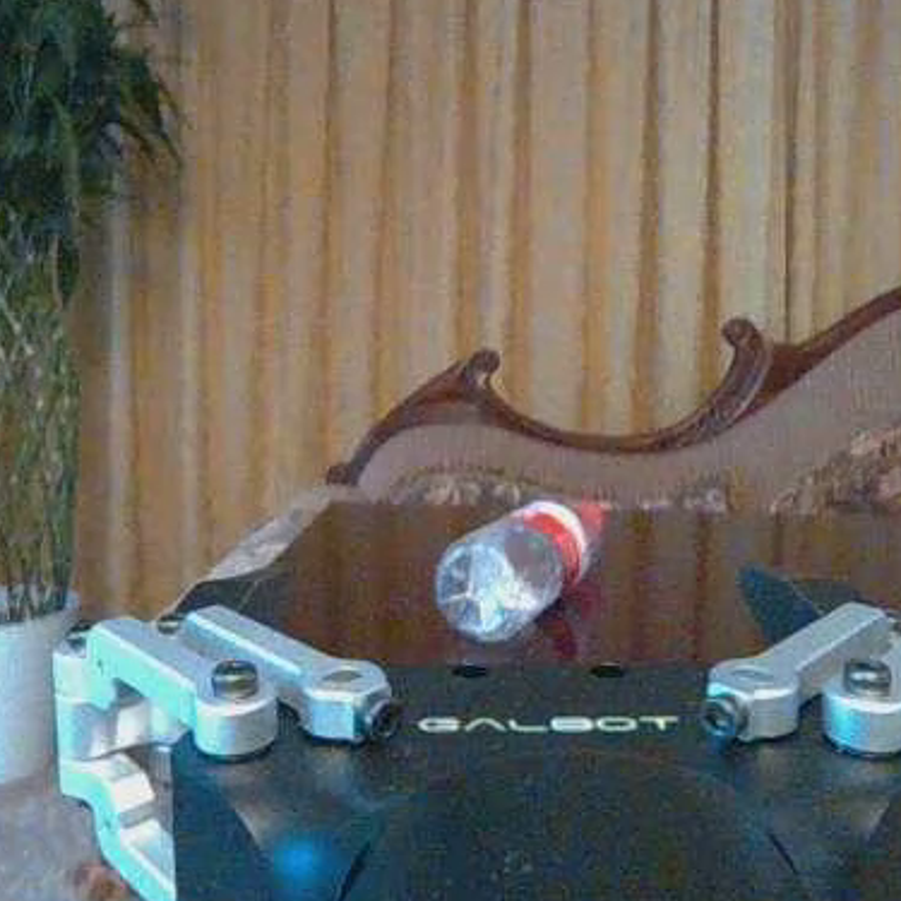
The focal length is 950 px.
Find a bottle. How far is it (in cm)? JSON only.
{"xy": [512, 565], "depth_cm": 56.0}
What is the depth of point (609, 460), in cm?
203.5
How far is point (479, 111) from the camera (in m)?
2.58
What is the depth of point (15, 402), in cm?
203.8
